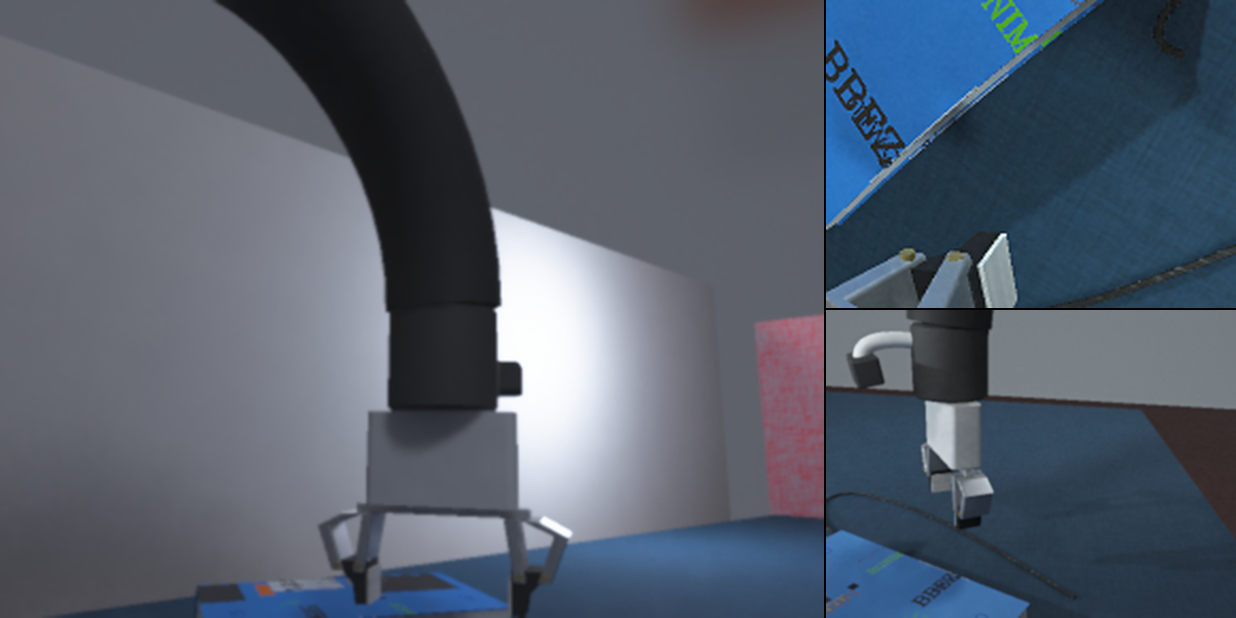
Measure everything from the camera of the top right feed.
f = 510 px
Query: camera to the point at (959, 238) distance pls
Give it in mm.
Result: 224 mm
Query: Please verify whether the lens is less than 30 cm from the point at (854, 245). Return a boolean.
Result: true
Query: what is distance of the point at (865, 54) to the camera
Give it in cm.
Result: 17.7 cm
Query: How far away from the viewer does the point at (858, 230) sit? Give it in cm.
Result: 24.0 cm
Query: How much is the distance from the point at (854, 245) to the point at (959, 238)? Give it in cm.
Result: 6.0 cm
